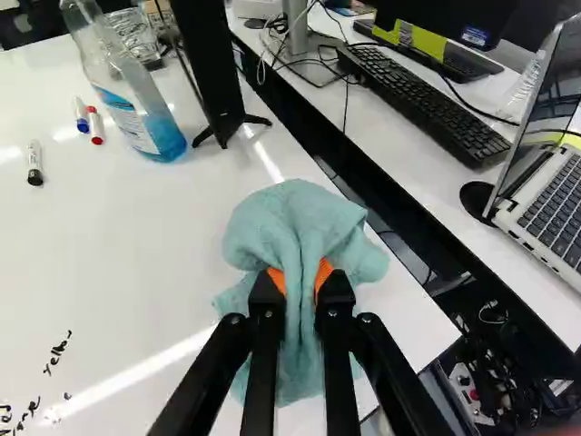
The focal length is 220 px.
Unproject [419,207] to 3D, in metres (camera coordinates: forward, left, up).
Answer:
(0.334, -0.186, 0.029)

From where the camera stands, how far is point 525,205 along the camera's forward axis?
312 millimetres

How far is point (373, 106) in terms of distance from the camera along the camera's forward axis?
464mm

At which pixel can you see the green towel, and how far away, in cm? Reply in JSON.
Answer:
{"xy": [293, 217], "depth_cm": 16.2}

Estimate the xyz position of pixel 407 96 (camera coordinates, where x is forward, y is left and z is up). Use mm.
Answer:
(431, -217, 260)

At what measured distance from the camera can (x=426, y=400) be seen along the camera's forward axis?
84 mm

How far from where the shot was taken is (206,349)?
10.7cm

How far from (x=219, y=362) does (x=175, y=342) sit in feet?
0.571

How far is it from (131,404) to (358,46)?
0.791 m

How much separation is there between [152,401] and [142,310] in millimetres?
92

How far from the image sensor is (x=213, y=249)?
0.291 meters

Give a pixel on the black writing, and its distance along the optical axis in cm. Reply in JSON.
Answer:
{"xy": [59, 349], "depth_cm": 22.5}

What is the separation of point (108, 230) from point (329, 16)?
0.924 meters

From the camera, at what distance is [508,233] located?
0.292 meters

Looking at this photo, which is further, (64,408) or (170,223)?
(170,223)

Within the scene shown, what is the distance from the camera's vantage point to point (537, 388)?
0.681 meters

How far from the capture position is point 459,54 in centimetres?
59.5

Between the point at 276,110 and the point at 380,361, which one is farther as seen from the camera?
the point at 276,110

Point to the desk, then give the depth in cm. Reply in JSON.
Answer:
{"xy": [135, 244], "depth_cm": 29.2}

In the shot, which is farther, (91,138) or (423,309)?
(91,138)
